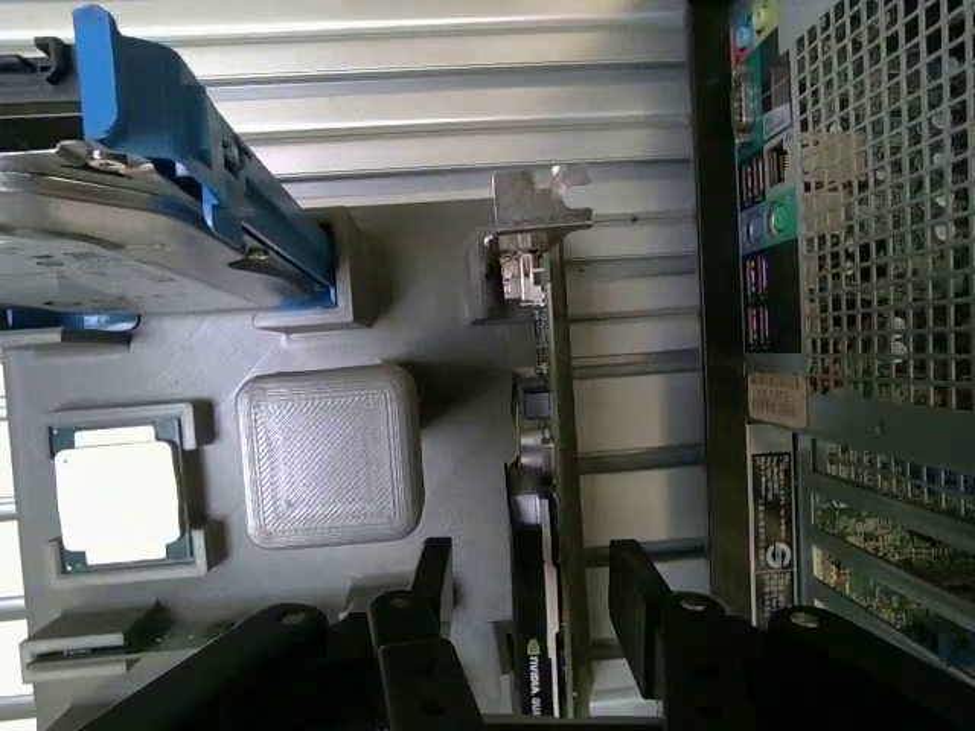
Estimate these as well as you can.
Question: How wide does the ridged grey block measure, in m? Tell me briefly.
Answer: About 0.028 meters.

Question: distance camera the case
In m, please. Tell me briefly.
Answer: Around 0.154 meters.

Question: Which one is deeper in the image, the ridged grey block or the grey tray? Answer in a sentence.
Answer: It would be the grey tray.

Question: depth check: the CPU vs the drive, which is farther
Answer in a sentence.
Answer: The CPU, it's more distant.

